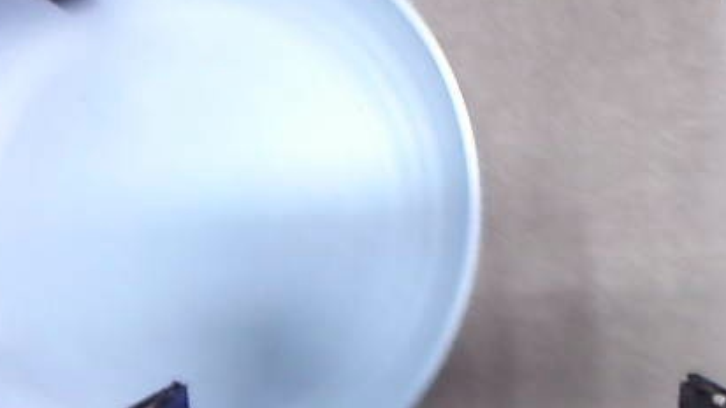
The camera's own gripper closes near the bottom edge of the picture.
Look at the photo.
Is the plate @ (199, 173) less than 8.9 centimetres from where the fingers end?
No
